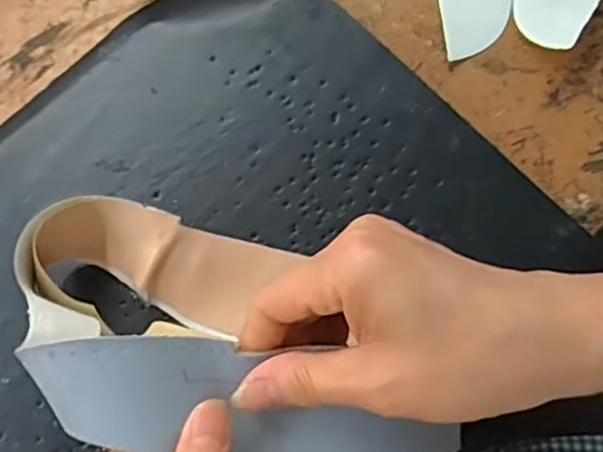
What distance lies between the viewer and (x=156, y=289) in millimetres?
371

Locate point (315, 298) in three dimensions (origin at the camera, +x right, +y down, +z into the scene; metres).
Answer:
(0.005, 0.026, 0.245)

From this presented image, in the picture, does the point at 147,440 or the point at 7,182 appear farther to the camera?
the point at 7,182

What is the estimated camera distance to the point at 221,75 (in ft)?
1.330

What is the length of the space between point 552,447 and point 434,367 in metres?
0.242

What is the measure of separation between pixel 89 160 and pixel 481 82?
0.251 meters

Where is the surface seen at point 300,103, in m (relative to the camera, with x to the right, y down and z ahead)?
(0.000, -0.076, 0.397)

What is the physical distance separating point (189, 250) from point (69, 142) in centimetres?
11.3

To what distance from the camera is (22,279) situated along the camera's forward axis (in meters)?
0.336

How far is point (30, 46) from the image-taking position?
1.449 ft

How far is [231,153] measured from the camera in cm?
39.3

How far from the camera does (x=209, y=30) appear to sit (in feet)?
1.354

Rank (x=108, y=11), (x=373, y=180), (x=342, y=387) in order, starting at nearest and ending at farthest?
(x=342, y=387)
(x=373, y=180)
(x=108, y=11)

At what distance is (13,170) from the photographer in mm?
404

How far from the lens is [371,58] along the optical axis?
401 millimetres

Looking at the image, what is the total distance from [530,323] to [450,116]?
0.186 metres

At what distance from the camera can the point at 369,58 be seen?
40.1 cm

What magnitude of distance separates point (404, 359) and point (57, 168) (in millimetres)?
263

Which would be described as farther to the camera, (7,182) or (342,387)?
(7,182)

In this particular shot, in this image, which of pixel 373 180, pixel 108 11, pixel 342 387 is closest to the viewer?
pixel 342 387

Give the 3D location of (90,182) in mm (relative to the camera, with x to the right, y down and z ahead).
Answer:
(-128, -27, 399)

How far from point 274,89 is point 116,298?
0.155 m

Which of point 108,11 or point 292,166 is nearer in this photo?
point 292,166
